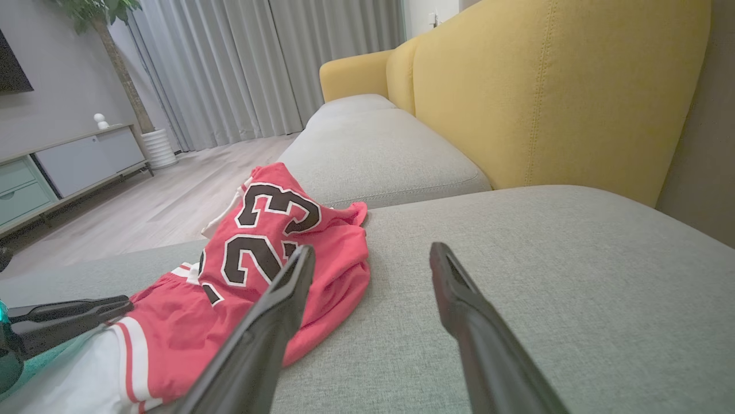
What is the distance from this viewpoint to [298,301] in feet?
0.282

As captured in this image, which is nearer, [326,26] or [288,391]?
[288,391]

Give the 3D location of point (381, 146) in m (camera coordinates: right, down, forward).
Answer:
(0.036, -0.213, 0.727)

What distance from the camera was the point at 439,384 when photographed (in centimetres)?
16.8

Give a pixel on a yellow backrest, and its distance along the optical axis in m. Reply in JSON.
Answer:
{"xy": [545, 86], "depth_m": 0.442}

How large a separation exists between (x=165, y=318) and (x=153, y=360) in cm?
5.0

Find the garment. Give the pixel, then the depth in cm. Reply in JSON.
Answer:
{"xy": [252, 271], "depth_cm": 21.0}

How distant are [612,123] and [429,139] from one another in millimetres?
409

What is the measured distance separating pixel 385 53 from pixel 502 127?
7.521ft

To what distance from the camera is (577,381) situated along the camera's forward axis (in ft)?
0.523

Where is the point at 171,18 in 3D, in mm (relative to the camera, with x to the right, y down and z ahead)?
(-2078, -2237, 2881)

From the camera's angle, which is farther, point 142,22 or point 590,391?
point 142,22

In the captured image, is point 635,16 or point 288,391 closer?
point 288,391

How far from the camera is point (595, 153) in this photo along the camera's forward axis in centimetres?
47.5

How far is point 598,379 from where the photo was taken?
0.520ft

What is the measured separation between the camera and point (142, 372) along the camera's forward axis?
0.186 meters

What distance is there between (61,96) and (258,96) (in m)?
1.709

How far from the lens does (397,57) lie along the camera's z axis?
68.40 inches

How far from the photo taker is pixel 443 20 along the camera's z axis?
1.720 meters
